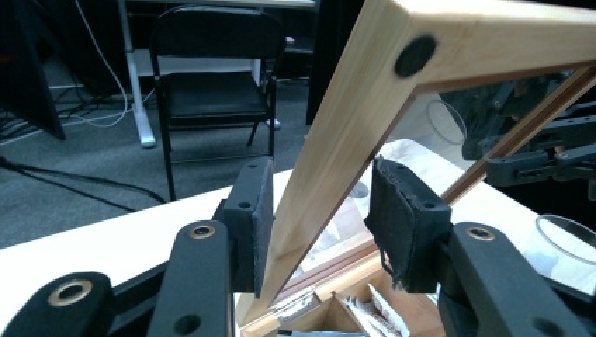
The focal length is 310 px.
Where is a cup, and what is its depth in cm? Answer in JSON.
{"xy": [560, 253], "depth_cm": 31.0}
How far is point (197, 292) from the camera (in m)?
0.053
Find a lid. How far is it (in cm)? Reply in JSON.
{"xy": [429, 32], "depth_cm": 6.1}
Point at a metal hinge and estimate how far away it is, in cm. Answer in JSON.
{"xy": [288, 311], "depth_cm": 23.6}
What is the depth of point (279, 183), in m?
0.485
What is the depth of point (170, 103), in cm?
115.0
